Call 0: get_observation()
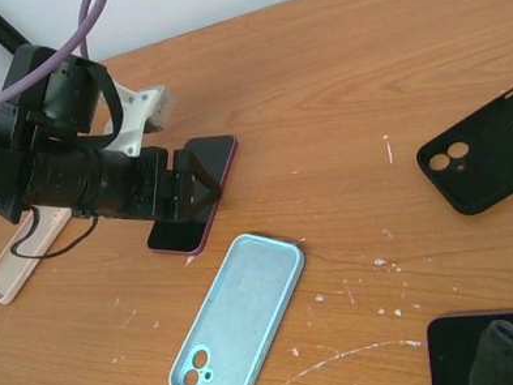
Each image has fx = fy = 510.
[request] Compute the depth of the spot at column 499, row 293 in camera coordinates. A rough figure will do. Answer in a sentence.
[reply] The spot at column 499, row 293 sits 361 mm from the camera.
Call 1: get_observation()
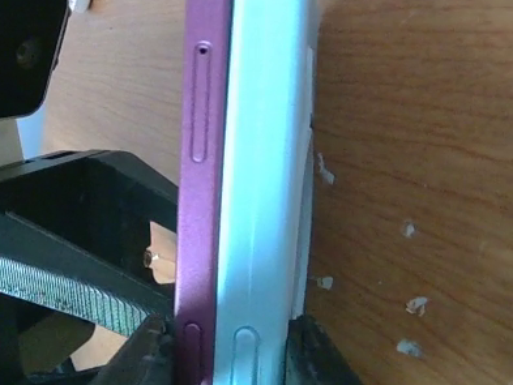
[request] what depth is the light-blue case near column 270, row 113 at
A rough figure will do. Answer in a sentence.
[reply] In camera coordinates, the light-blue case near column 270, row 113 has a depth of 77 mm.
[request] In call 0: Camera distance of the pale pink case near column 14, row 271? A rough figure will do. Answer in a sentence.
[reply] The depth of the pale pink case near column 14, row 271 is 650 mm.
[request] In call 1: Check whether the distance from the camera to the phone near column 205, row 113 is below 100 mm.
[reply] Yes
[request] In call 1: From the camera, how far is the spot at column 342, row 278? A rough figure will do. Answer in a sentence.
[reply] Looking through the camera, the spot at column 342, row 278 is about 142 mm away.
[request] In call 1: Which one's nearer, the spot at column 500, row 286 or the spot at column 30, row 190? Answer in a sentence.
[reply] Of the spot at column 500, row 286 and the spot at column 30, row 190, the camera is closer to the spot at column 500, row 286.
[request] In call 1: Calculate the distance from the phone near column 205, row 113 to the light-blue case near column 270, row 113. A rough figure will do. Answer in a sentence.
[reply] The vector from the phone near column 205, row 113 to the light-blue case near column 270, row 113 has a length of 11 mm.
